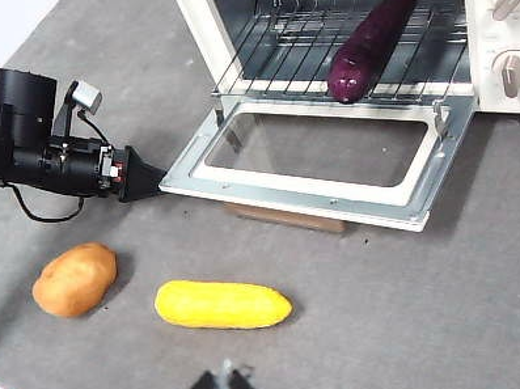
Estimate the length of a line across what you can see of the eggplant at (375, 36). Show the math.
Actual span ≈ 4.1 cm
Endpoints: (359, 24), (393, 50)
Span in pixels = √((393 - 359)² + (50 - 24)²) = 43 px
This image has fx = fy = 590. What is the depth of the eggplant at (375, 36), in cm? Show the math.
Distance from the camera = focal length · actual span / span in pixels = 590 · 4.1 / 43 = 56.3 cm
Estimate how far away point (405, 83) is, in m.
0.602
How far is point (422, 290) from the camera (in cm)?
50.5
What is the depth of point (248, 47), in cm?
70.3
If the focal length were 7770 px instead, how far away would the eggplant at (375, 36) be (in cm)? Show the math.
Distance from the camera = focal length · actual span / span in pixels = 7770 · 4.1 / 43 = 740.9 cm
